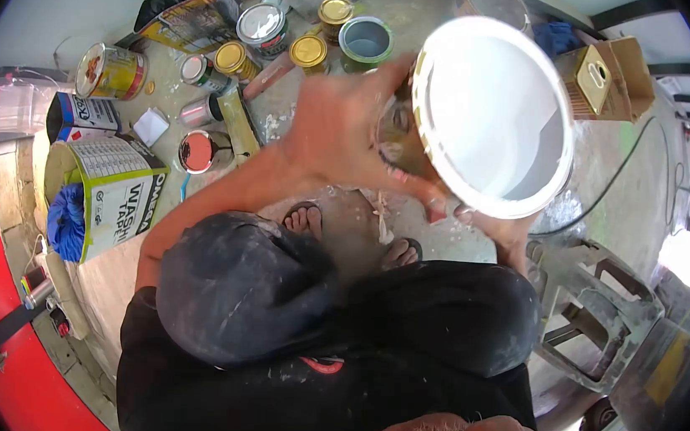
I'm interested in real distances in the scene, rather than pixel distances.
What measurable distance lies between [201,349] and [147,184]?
1.811 feet

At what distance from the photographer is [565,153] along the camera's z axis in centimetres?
16.0

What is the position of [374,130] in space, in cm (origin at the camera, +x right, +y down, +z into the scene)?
(2.2, -6.3, 18.4)

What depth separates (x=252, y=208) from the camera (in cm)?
23.8

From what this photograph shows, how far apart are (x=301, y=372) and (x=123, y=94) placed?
82.9cm

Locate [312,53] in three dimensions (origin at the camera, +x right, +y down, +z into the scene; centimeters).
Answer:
(-6.0, -30.9, 41.5)

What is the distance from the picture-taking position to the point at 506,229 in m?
0.24

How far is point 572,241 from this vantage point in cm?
66.7

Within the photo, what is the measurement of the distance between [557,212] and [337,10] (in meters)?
0.86

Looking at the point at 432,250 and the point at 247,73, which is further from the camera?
the point at 432,250

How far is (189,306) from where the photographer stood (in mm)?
146

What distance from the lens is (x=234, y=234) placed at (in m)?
0.19

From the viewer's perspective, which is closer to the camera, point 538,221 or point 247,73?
point 247,73

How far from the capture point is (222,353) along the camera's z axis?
0.505 feet

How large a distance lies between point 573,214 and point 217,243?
1010 millimetres

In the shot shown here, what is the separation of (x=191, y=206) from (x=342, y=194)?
0.40m

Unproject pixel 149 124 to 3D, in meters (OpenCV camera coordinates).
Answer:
(-0.535, -0.252, 0.520)

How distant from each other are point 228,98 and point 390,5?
46.9cm

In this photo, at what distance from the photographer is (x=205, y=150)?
0.48 metres

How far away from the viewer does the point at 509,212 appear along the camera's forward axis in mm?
168
